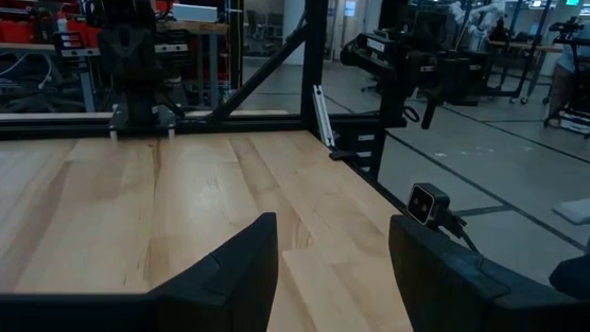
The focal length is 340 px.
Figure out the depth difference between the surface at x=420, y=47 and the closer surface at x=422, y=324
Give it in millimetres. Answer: 786
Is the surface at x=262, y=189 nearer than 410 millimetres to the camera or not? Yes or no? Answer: no
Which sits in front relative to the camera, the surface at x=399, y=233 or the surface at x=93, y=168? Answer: surface at x=399, y=233
